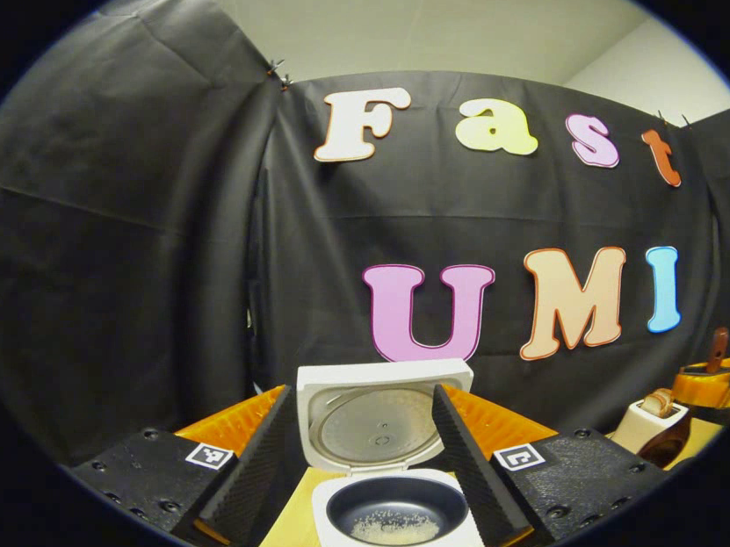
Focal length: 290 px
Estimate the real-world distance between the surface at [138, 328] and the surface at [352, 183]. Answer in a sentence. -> The segment joining the surface at [138, 328] and the surface at [352, 183] has a length of 59.6 centimeters.
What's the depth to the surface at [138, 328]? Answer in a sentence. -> The surface at [138, 328] sits 30.7 centimeters from the camera.
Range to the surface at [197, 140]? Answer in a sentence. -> In camera coordinates, the surface at [197, 140] has a depth of 42.1 centimeters.
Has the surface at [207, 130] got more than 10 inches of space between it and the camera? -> yes
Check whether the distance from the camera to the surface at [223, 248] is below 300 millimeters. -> no
